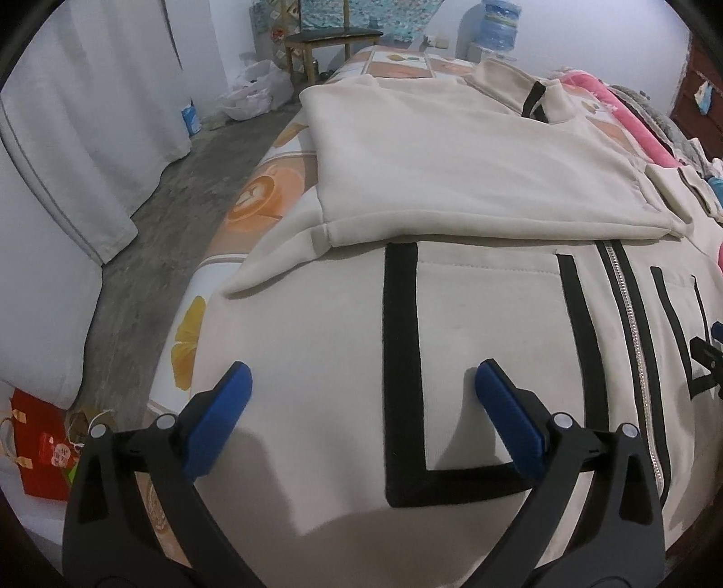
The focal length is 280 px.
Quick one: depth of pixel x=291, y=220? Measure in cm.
13.6 cm
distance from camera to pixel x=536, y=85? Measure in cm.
21.1 cm
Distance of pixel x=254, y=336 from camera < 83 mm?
nope
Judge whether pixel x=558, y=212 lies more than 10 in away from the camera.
nope
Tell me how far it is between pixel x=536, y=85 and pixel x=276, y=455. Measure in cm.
40.1 cm
